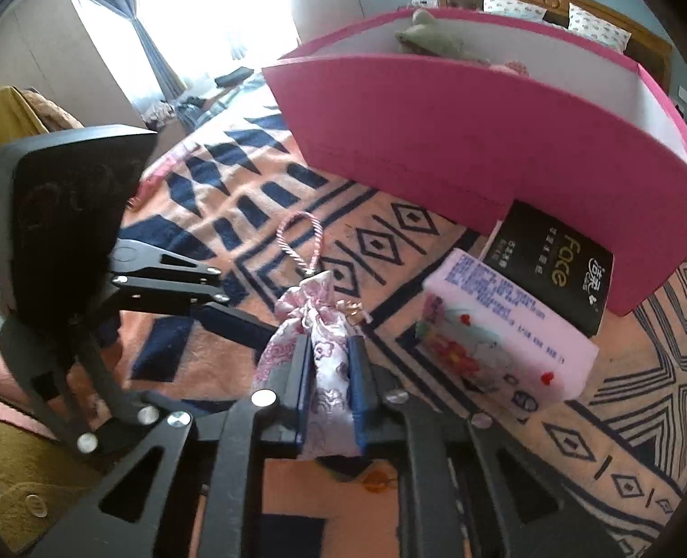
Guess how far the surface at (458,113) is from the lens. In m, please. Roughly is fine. around 0.10 m
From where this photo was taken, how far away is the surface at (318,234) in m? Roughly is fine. around 0.19 m
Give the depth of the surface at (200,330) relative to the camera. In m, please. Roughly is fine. around 0.18 m
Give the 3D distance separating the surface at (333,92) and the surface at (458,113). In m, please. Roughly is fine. around 0.08 m
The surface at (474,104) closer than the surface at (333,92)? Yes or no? yes
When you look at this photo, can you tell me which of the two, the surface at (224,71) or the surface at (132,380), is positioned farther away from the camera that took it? the surface at (224,71)
